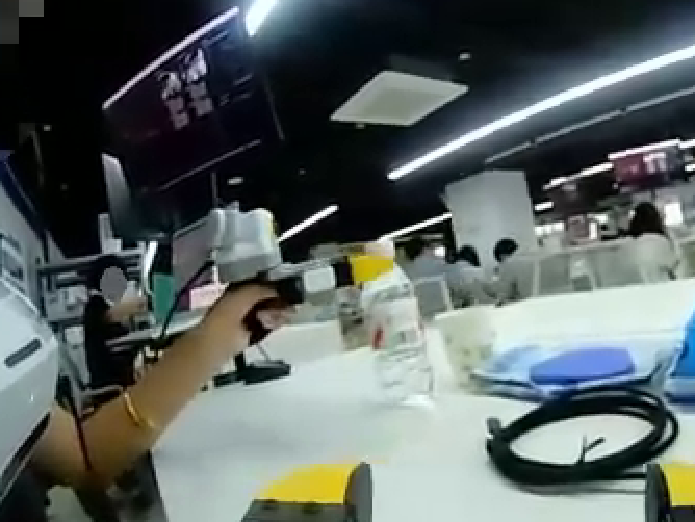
the spot at pixel <546, 171> depth - 4.8 meters.
depth separation the spot at pixel <575, 267> to the spot at pixel <575, 161> - 1.9 meters.
the spot at pixel <573, 69> distance from lens - 3.5 meters.
viewer distance to the spot at pixel <633, 167> - 2.9 meters.
the spot at pixel <311, 215> z distance from camera - 5.8 meters.
